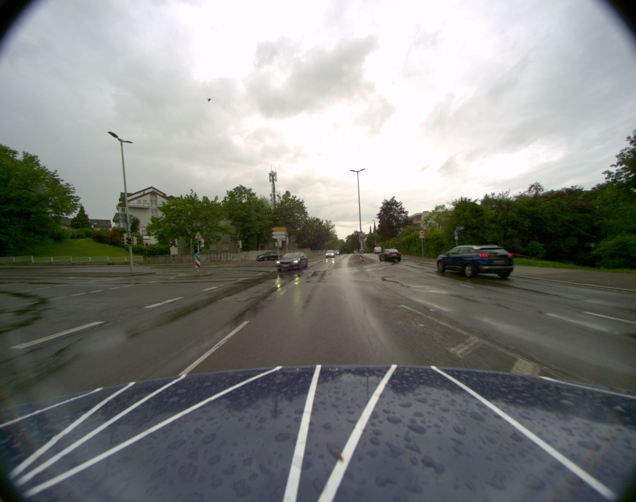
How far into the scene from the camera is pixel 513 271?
31.4 feet

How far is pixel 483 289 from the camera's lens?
849 cm

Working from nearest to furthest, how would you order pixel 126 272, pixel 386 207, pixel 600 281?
pixel 600 281 < pixel 126 272 < pixel 386 207

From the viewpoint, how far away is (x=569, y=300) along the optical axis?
6668 millimetres

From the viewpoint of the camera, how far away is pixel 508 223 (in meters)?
25.0

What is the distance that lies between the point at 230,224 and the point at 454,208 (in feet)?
130

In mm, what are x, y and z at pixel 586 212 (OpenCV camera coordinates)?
(30955, -4727, 25844)

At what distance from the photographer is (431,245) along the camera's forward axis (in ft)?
87.2

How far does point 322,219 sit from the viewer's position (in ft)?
253

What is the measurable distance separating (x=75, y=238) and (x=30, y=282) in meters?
44.1

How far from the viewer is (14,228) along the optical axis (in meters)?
28.9

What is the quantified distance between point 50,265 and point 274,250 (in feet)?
97.0

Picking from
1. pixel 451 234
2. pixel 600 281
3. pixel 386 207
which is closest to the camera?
pixel 600 281

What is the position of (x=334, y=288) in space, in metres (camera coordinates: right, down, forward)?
(0.67, 1.51, 9.72)

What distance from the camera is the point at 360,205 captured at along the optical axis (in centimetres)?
2499

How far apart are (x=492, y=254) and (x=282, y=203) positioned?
37.7 m

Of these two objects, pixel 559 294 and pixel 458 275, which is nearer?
pixel 559 294

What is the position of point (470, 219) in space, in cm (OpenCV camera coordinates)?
(1474, -333, 2176)

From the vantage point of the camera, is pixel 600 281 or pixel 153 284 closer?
pixel 600 281

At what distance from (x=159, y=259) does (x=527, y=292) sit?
127ft

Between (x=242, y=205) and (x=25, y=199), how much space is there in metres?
29.3

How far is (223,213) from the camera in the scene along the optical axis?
37244mm

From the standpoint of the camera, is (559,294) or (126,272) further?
(126,272)
